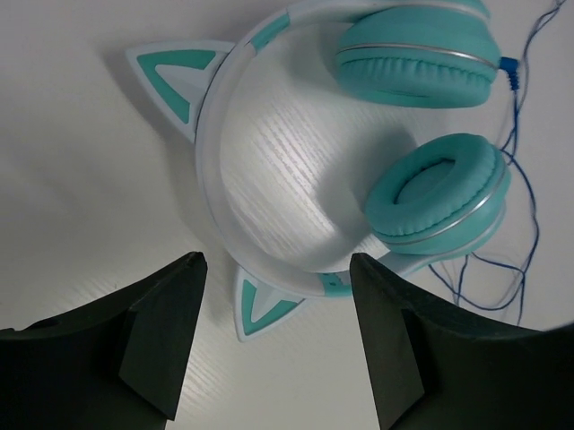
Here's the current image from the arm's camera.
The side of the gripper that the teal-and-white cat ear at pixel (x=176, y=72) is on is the left.
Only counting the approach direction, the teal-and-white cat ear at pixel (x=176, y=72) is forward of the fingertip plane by 0.08m.
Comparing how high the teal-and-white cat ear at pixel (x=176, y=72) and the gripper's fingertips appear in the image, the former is higher.
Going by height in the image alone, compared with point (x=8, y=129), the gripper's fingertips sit lower.
